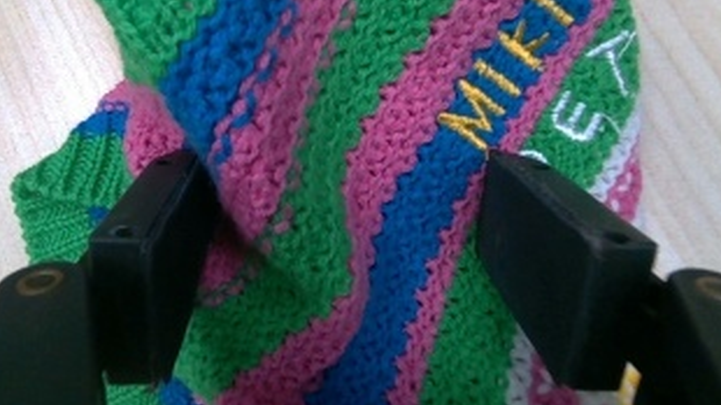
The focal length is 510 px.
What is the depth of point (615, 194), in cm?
9.0
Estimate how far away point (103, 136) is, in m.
0.105
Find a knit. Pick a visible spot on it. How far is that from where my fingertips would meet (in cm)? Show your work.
Where the fingertips would meet: pixel (334, 176), depth ≈ 11.2 cm
Knit: pixel (368, 15), depth ≈ 8.2 cm
Forward = object depth − fingertip depth = 8.2 − 11.2 = -3.0 cm
Right of the fingertips ≈ 0.3 cm
Down from the fingertips ≈ -2.8 cm
Distance = √(forward² + right² + down²) = √((-3.0)² + 0.3² + (-2.8)²) = 4.1 cm
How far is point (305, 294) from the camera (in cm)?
8.3
